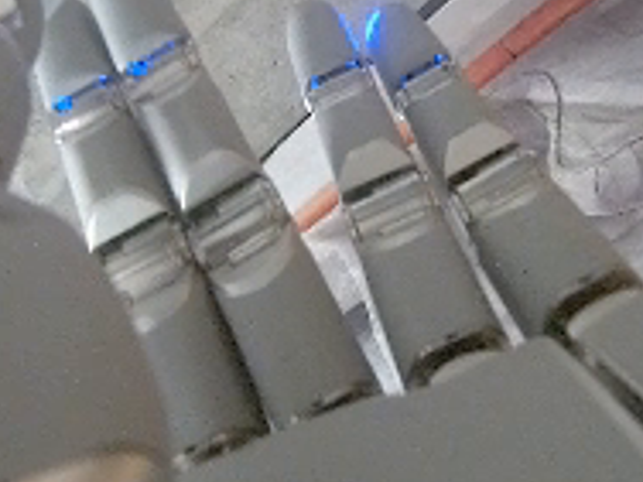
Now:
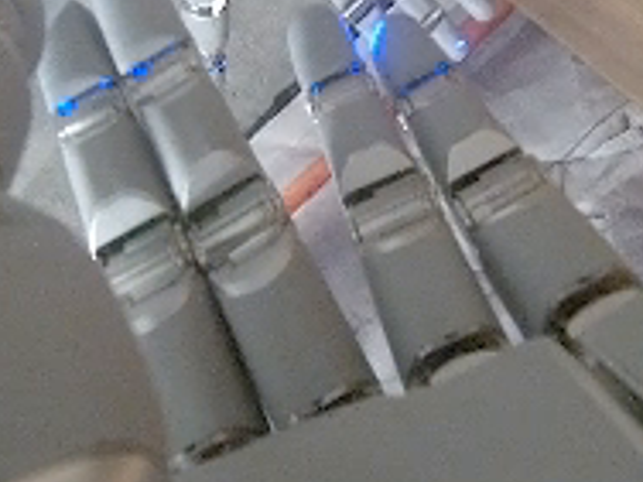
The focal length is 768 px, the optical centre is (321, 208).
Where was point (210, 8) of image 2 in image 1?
out of view
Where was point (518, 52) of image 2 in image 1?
out of view
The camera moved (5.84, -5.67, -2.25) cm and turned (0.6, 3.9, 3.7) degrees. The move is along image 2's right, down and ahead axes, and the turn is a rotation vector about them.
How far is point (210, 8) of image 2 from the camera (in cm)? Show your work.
Match in image 1: out of view, so can't triangulate
Depth by eye ≈ 36.1 cm
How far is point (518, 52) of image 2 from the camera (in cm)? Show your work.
Match in image 1: out of view, so can't triangulate
Depth by eye ≈ 80.9 cm
